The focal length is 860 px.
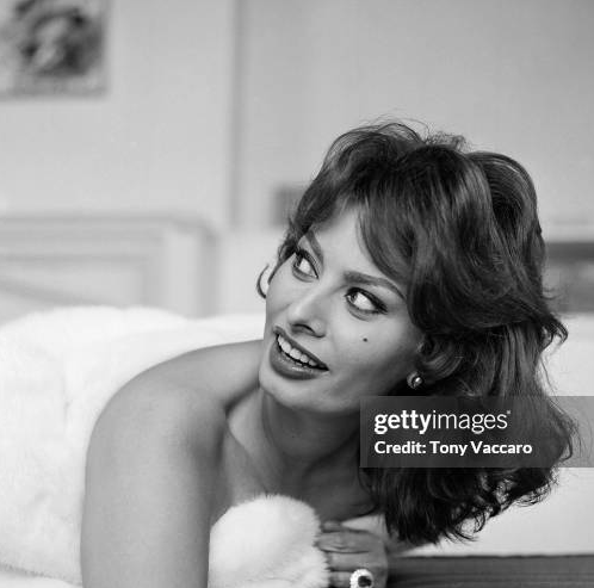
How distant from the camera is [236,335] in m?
1.06

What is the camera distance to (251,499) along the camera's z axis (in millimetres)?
825

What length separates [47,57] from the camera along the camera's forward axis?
285 centimetres

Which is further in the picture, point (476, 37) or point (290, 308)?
point (476, 37)

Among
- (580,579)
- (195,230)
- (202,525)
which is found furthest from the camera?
(195,230)

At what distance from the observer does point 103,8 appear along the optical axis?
2815 millimetres

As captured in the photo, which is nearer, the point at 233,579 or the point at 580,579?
the point at 233,579

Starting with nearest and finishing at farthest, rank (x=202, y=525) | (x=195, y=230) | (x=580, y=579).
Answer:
(x=202, y=525)
(x=580, y=579)
(x=195, y=230)

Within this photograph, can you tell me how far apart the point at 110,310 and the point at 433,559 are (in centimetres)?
50

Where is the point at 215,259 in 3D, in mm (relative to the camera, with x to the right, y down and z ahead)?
(-264, -112, 2772)

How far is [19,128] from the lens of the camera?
2857 millimetres

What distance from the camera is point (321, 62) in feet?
9.35

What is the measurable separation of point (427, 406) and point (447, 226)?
5.9 inches

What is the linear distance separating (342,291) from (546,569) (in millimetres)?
454

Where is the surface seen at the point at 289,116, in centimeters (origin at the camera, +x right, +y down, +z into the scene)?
(-3, -59, 286)

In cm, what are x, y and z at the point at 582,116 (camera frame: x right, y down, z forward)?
(90, -56, 272)

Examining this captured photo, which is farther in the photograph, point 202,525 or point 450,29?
point 450,29

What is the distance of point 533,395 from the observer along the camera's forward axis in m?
0.74

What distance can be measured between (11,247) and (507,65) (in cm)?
163

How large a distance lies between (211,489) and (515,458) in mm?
259

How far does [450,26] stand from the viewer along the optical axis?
276cm

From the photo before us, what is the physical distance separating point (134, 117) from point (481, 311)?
7.45 ft

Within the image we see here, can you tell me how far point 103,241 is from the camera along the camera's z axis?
8.59 ft
